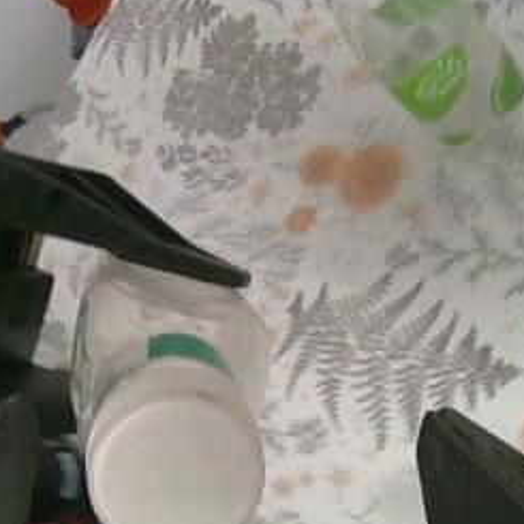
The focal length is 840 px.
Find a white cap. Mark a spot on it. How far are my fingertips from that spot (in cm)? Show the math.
Where the fingertips would meet: pixel (225, 421), depth ~ 14.9 cm
White cap: pixel (176, 450), depth ~ 18.2 cm
Forward = object depth - fingertip depth = 18.2 - 14.9 = 3.3 cm
Right of the fingertips ~ -1.1 cm
Down from the fingertips ~ 1.0 cm
Total distance = sqrt(forward**2 + right**2 + down**2) = sqrt(3.3**2 + (-1.1)**2 + 1.0**2) = 3.6 cm
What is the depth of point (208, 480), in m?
0.184
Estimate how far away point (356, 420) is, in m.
0.487
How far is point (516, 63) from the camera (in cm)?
48.7
